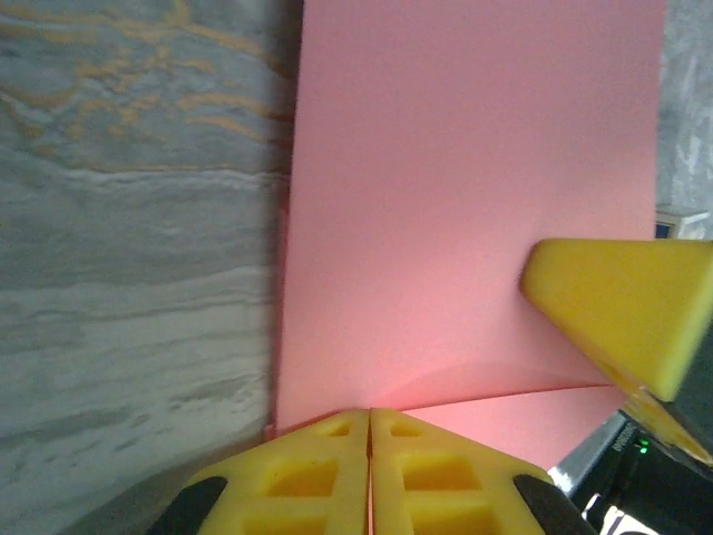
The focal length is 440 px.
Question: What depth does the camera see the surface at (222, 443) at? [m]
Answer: 0.081 metres

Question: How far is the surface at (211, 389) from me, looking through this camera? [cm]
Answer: 7.6 centimetres

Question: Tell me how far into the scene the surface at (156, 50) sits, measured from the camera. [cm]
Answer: 5.6 centimetres

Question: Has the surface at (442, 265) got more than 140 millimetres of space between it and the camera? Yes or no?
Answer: No

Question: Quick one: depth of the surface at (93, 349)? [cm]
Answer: 6.1 centimetres

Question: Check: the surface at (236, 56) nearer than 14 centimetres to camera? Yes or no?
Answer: Yes

